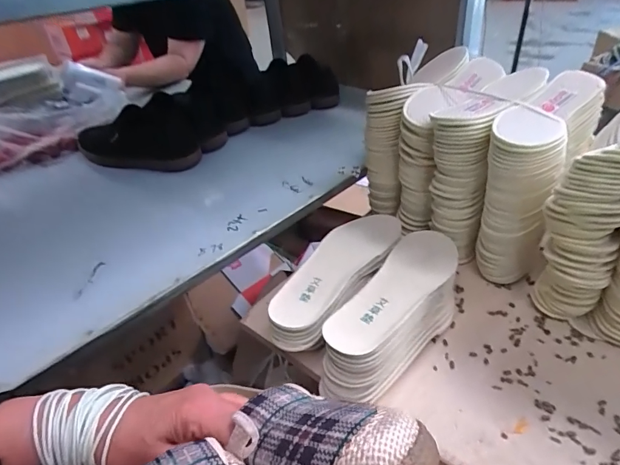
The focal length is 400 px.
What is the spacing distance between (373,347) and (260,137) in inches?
21.98

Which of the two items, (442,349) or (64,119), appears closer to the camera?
(442,349)

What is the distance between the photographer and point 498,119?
1.566 ft

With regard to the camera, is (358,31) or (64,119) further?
(358,31)

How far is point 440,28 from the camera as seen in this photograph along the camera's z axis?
1193 mm

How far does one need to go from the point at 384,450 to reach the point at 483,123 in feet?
1.31

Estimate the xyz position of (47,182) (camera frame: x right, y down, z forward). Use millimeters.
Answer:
(-511, -97, 794)

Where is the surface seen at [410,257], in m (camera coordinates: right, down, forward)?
(0.131, 0.032, 0.516)

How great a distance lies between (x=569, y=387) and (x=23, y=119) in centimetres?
100.2

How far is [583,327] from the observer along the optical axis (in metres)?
0.48

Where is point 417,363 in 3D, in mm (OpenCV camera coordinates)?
(125, 153, 463)

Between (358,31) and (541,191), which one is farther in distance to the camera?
(358,31)

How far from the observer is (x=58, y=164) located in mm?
788

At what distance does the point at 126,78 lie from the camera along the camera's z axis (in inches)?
45.20

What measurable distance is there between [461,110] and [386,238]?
194 millimetres

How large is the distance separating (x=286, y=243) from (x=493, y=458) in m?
1.05

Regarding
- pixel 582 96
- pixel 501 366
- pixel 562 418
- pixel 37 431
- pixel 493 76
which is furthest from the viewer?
pixel 493 76

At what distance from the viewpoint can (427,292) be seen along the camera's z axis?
46.3cm

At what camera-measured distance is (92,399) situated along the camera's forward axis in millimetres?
284

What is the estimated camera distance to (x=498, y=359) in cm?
45.6

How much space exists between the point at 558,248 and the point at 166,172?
25.11 inches

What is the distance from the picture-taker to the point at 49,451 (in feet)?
0.86

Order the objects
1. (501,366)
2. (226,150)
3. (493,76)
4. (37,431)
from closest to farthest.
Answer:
(37,431) < (501,366) < (493,76) < (226,150)
